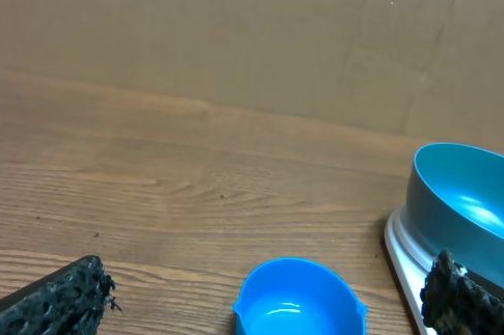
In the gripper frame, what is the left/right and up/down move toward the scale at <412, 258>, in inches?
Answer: right: 5.2 inches, down: 6.1 inches
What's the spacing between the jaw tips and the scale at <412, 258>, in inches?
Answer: approx 10.5 inches
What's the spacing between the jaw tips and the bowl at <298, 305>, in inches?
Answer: approx 7.6 inches
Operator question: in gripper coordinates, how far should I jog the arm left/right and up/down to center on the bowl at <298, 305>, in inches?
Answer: right: 0.8 inches, down: 6.0 inches
